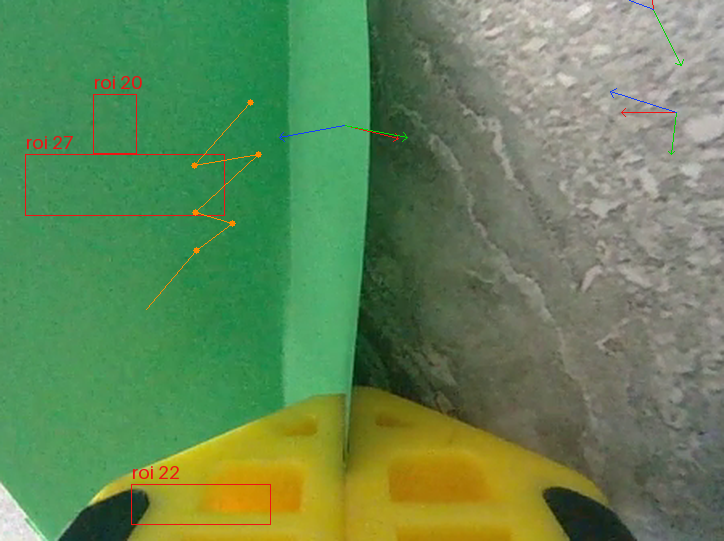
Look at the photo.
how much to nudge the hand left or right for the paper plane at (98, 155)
Left 1.4 in.
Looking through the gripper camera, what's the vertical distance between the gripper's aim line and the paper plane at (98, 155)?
Up 1.5 in.
